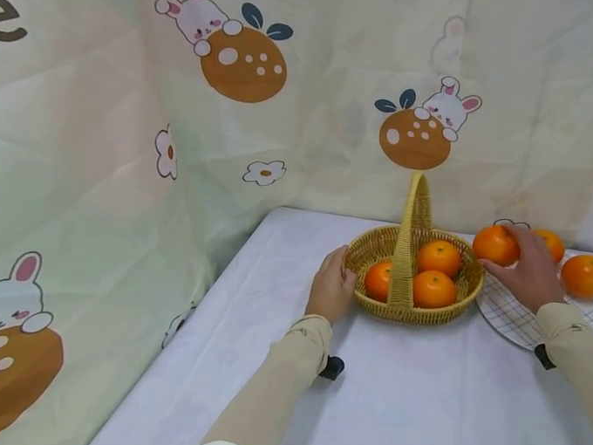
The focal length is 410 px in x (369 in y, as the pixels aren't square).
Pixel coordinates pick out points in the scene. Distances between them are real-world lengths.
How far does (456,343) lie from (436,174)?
330 mm

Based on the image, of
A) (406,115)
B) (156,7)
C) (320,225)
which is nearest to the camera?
(156,7)

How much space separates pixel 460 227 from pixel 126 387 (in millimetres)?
636

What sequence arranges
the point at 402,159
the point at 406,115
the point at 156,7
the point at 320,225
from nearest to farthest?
1. the point at 156,7
2. the point at 406,115
3. the point at 402,159
4. the point at 320,225

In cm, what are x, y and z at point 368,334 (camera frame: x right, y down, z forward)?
(11.9, 20.6, 67.4)

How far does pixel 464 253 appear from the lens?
27.91 inches

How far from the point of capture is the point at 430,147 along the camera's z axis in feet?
2.24

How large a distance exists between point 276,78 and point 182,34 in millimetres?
147

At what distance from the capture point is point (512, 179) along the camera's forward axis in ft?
2.17

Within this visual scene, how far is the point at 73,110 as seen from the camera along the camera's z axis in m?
0.46

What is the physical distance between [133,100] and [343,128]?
13.97 inches

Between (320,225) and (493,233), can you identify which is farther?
(320,225)

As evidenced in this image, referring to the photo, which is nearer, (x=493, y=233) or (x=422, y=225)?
(x=493, y=233)

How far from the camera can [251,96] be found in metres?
0.70

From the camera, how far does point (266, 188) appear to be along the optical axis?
90.5cm

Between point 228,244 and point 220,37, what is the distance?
1.509 feet

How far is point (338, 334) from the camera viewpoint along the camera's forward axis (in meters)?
0.69

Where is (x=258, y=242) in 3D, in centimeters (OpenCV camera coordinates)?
(-7.5, 4.5, 87.2)

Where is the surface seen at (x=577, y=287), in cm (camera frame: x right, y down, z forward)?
(46.5, 12.3, 61.2)

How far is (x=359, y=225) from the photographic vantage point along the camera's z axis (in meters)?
0.88

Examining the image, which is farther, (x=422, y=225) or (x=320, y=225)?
(x=320, y=225)

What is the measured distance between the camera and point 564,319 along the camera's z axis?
0.46 meters

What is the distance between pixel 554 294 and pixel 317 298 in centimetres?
33.8
